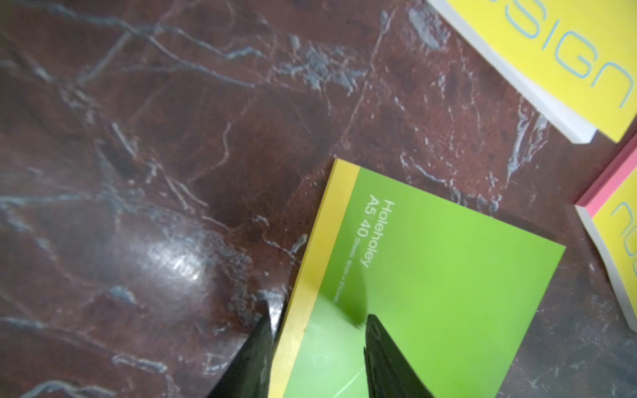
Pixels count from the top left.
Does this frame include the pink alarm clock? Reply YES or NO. NO
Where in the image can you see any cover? (448, 276)
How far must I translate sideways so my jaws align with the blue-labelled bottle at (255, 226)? not visible
